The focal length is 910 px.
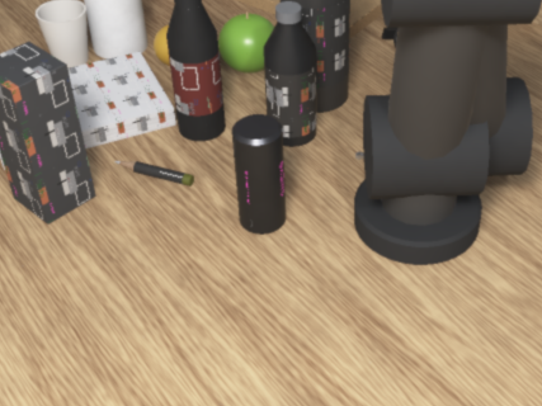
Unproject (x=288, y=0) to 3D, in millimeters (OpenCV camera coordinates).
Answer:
(22, -246, 1106)

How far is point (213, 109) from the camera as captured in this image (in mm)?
1137

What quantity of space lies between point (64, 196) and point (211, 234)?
0.17m

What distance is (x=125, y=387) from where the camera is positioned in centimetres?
87.9

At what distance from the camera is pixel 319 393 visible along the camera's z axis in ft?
2.82

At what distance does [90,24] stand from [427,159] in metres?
0.60

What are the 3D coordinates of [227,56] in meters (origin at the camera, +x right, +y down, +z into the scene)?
(-0.058, -0.199, 1.240)

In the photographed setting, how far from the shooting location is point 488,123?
2.994ft

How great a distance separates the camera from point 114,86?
3.975 ft

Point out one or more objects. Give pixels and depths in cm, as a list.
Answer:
- cup (65, 34): 125.4 cm
- box (37, 130): 98.1 cm
- can (259, 173): 96.4 cm
- bottle (194, 57): 108.0 cm

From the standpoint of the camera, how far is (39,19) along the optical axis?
1.25 meters

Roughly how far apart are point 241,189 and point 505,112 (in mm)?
295

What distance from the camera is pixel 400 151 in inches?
35.60

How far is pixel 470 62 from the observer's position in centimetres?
78.4
